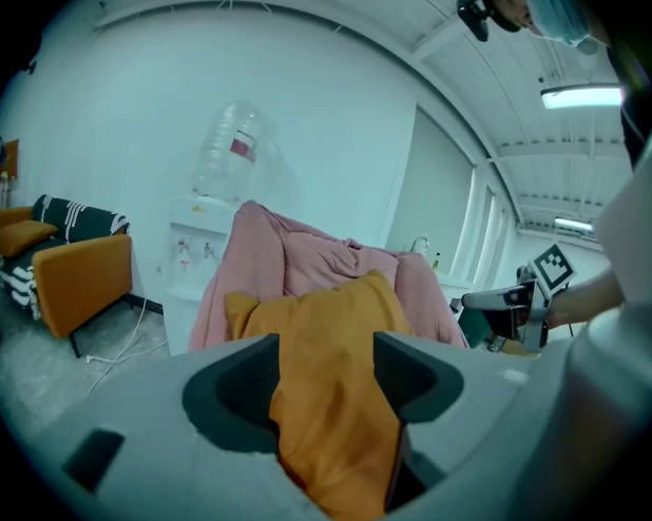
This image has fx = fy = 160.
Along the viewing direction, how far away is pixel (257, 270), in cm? ~26.4cm
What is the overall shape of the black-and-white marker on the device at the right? Square
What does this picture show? A wide-angle view from a gripper shows its dark jaws around mustard-yellow fabric, with a pink cloth draped behind it, a water dispenser by a white wall and an orange sofa on the left.
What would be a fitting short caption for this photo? Gripper holding mustard fabric
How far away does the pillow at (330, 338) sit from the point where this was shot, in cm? ~20.3cm
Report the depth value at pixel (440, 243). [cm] ~165.5cm
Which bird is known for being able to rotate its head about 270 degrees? The owl can turn its head about 270 degrees.
